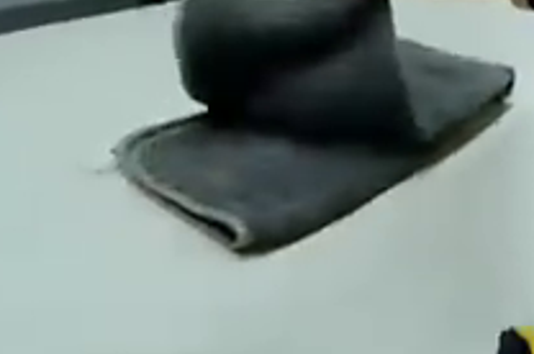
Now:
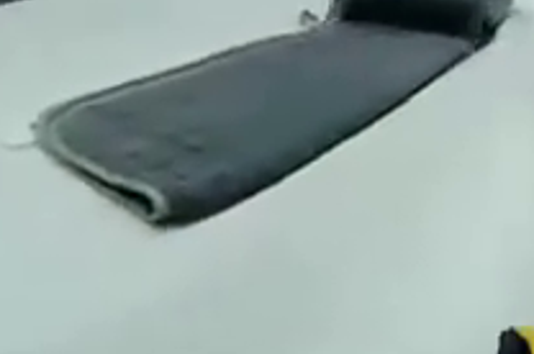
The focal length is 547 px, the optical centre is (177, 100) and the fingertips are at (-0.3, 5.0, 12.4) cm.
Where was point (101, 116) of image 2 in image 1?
[182, 145]
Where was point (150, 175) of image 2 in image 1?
[232, 205]
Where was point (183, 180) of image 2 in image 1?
[264, 211]
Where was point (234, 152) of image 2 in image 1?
[311, 185]
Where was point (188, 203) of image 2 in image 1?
[266, 233]
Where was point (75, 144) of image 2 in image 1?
[157, 173]
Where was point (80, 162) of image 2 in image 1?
[162, 190]
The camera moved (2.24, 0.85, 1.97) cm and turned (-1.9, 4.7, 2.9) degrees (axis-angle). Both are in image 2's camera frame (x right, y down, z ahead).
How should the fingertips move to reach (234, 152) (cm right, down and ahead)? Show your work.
In image 1: (311, 185)
Lens distortion: too large to triangulate
Depth by eye ~ 30.2 cm
Right of the camera = (x - centre x) * depth / focal length = (234 - 177) * 30.2 / 547 = 3.1 cm
Down from the camera = (y - centre y) * depth / focal length = (152 - 100) * 30.2 / 547 = 2.9 cm
From the fingertips = (right, down, depth) - fingertips = (3.1, 2.9, 30.2) - (-0.3, 5.0, 12.4) = (3.4, -2.1, 17.8) cm
Is that point where the fingertips would close? no
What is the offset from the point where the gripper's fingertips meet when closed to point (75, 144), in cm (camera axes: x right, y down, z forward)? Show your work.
In image 1: (157, 173)
Lens distortion: small
Without the rotation = (157, 173) rotated by (1.9, -4.7, -2.9) degrees = (115, 157)
Shift in x = 115 - 75 = 40 px
Pixels from centre = 115 - 177 = -62 px
Depth = (focal length * move right - pixels from centre * move ahead) / shift = (547 * 2.24 - (-62) * 1.97) / 40 = (1225.28 - (-122.14)) / 40 = 1347.42 / 40 = 33.7 cm
Right of the camera = (x - centre x) * depth / focal length = (75 - 177) * 33.7 / 547 = -6.3 cm
Down from the camera = (y - centre y) * depth / focal length = (144 - 100) * 33.7 / 547 = 2.7 cm
From the fingertips = (right, down, depth) - fingertips = (-6.3, 2.7, 33.7) - (-0.3, 5.0, 12.4) = (-6.0, -2.3, 21.3) cm
Is that point where the fingertips would close? no
